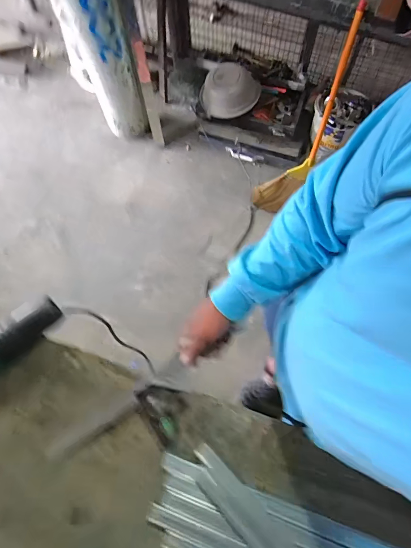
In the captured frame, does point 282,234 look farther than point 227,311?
No

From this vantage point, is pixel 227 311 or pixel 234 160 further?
pixel 234 160

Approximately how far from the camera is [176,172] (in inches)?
63.10

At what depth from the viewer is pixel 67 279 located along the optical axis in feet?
5.157

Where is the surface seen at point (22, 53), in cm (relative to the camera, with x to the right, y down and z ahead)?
(-104.8, -130.2, 191.4)

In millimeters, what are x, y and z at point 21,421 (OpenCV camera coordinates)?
(-279, 220, 598)

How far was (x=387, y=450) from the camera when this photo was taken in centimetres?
30.8

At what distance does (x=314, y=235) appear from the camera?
0.436m

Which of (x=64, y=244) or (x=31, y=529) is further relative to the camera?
(x=64, y=244)

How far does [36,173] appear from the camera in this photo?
168.6 centimetres

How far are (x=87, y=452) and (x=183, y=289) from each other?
0.856 meters

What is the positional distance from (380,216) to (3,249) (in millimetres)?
1652

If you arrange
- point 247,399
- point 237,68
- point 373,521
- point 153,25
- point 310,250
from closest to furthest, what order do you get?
point 310,250 → point 373,521 → point 247,399 → point 237,68 → point 153,25

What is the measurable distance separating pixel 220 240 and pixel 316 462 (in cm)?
105.4

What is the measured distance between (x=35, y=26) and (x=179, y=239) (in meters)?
1.851

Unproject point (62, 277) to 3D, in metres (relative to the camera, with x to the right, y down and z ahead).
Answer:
(-0.613, -0.007, 1.575)

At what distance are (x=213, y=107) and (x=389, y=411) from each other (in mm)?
1511

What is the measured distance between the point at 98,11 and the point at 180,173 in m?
0.701

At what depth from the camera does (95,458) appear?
58.3cm

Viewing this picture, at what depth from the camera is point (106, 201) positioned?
1.634 m

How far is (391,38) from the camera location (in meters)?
1.073

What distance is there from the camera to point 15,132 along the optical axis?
1.762 meters

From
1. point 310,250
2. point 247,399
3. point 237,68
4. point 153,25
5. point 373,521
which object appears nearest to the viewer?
point 310,250
